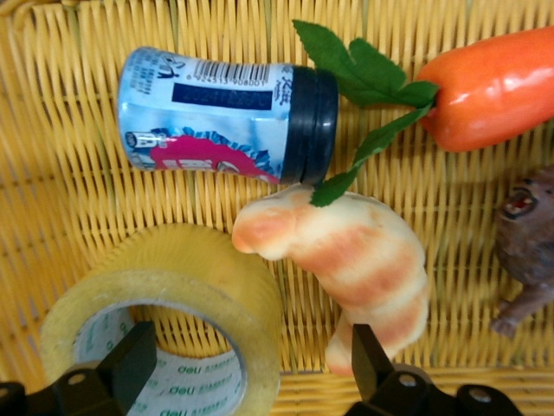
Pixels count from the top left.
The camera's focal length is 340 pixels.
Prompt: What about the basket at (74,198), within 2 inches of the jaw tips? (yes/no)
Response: No

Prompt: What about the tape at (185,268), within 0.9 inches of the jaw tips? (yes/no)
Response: No

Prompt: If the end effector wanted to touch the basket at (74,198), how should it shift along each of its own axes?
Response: Left by 4.0 inches / up by 2.5 inches / forward by 1.1 inches

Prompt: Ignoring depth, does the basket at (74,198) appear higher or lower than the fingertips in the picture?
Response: Higher

